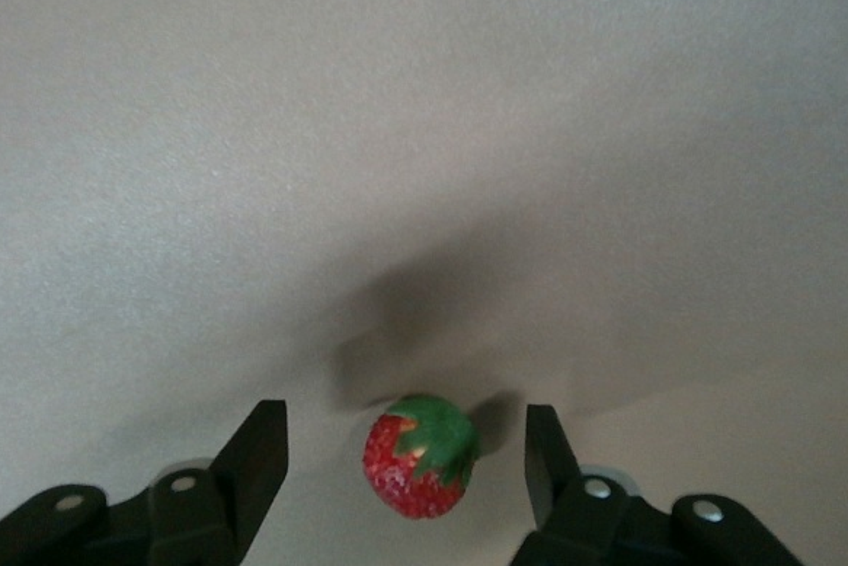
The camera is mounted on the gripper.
Query: whats the distance to the small red strawberry from the gripper fingers
Measure in cm. Digits only.
Result: 2.0
